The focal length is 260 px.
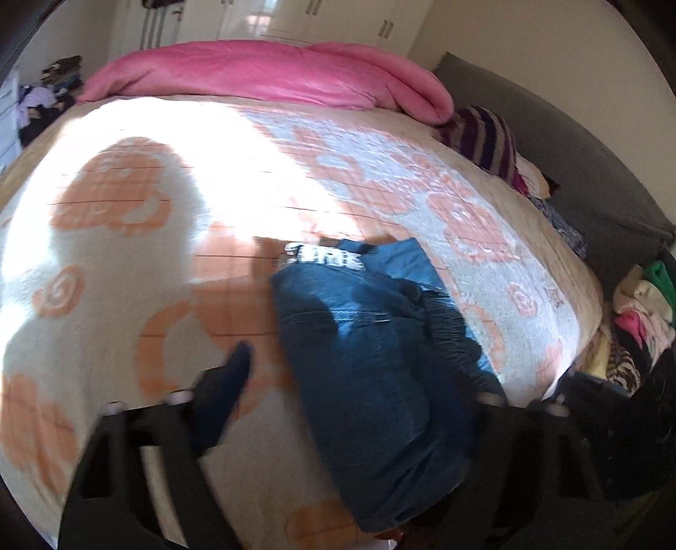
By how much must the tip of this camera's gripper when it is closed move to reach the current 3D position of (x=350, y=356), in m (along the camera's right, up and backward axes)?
(0.009, -0.013, -0.026)

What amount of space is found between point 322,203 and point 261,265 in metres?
0.138

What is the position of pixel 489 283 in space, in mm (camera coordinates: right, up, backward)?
(230, -7, -340)

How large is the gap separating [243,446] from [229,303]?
11.2 centimetres

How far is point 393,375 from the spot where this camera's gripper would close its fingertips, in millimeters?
57

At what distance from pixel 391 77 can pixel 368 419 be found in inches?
51.93

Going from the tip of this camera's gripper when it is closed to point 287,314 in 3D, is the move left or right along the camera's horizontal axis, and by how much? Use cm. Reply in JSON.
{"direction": "left", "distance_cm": 3.3}

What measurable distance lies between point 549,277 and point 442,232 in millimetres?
332

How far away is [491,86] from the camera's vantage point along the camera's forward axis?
120.2cm

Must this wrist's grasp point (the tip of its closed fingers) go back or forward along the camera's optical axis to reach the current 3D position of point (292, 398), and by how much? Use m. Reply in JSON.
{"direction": "forward", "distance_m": 0.038}

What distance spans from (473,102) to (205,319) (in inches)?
80.98

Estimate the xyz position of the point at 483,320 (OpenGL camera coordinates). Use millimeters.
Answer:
(183, -52, -285)

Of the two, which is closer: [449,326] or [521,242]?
[449,326]

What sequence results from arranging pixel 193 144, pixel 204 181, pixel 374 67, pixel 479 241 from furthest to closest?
1. pixel 374 67
2. pixel 479 241
3. pixel 193 144
4. pixel 204 181

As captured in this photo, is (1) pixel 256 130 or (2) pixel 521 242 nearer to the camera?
(1) pixel 256 130

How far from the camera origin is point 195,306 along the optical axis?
0.186m

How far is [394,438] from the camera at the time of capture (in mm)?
140

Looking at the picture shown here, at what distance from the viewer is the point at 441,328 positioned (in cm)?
18.6

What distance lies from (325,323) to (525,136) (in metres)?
1.716

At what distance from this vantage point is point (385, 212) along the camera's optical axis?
369 millimetres

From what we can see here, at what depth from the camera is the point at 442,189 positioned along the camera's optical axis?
50.8 centimetres

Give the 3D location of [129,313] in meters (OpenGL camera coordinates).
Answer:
(-0.164, -0.028, -0.157)

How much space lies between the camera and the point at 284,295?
0.181 m

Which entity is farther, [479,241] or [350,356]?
[479,241]

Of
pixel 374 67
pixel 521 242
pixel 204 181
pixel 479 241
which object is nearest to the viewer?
pixel 204 181

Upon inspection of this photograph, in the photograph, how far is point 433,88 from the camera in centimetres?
96.9

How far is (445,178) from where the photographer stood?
54.9 centimetres
